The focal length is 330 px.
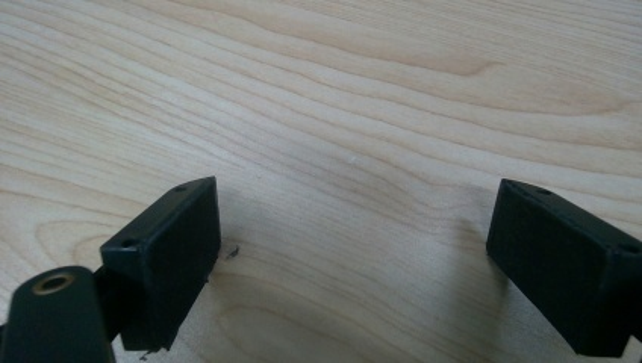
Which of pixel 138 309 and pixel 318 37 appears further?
pixel 318 37

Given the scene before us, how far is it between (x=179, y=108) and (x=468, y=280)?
12.0 centimetres

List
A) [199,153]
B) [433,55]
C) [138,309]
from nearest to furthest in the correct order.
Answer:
[138,309]
[199,153]
[433,55]

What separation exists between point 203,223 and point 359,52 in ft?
0.330

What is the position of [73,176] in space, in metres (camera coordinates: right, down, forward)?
(-0.087, -0.002, 0.116)

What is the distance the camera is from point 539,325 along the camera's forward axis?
9.5 centimetres

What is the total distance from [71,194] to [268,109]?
7.5 centimetres

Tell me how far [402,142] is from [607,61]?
0.102 meters

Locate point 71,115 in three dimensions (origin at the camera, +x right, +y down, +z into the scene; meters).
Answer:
(-0.097, -0.025, 0.127)

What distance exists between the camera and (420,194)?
0.113 meters

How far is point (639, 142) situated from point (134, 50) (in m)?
0.206

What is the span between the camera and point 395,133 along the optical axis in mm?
124

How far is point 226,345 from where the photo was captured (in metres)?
0.093

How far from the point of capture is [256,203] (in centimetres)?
11.1

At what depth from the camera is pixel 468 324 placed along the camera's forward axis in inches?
3.75

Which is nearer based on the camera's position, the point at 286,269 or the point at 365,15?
the point at 286,269

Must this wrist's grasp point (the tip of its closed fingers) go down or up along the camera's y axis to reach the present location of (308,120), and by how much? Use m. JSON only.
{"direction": "up", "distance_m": 0.030}

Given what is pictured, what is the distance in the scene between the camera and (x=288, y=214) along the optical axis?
109 millimetres

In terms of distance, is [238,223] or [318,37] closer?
[238,223]

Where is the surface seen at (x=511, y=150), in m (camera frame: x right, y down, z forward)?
(0.070, -0.011, 0.121)

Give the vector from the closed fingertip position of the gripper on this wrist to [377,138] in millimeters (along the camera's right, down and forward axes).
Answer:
(12, -22, 10)

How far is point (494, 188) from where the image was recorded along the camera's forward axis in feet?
0.375

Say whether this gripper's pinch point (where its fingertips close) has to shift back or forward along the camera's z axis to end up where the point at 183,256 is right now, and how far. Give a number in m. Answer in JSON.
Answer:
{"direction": "back", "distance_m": 0.039}

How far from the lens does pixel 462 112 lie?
5.04 inches

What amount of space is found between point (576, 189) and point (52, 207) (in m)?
0.180

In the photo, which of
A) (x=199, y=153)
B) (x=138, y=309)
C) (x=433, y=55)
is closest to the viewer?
(x=138, y=309)

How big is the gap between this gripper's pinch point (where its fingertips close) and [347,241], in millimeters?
14
